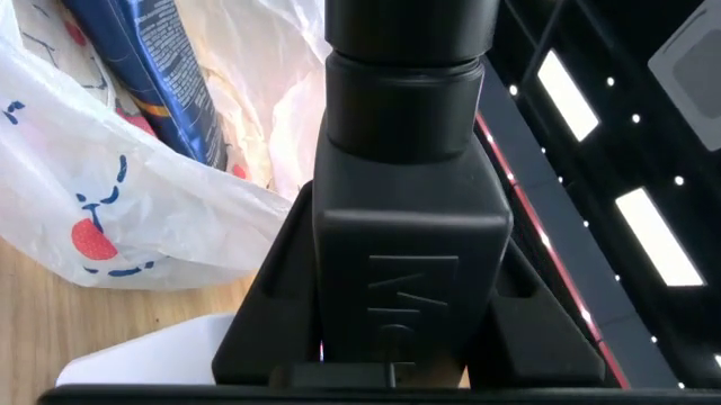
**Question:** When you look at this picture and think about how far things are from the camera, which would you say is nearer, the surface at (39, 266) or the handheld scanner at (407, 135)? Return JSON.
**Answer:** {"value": "handheld scanner at (407, 135)"}

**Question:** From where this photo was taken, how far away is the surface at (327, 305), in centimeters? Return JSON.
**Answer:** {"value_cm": 7.2}

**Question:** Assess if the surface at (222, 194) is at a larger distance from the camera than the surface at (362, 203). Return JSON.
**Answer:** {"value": true}

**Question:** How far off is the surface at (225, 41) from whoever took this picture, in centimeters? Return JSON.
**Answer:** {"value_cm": 34.9}

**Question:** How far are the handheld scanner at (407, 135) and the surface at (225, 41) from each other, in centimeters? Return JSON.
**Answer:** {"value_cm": 34.4}

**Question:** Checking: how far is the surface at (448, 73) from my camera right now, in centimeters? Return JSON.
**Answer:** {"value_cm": 6.3}

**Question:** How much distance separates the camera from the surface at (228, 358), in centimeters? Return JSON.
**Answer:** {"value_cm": 6.6}

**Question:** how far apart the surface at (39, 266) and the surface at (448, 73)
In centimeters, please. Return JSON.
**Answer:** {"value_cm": 14.7}

